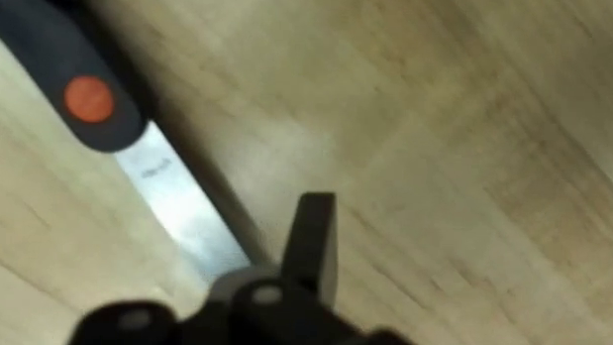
[request] From the surface at column 338, row 326, how far is the surface at column 278, row 195? I need it in meters. Digits only.
[reply] 0.086
[request] How far does the camera sit from the surface at column 338, row 326? I need it in meters. Digits only.
[reply] 0.107
[request] What's the z-distance of the surface at column 178, row 268 from the camera? I need it in meters. Digits only.
[reply] 0.203
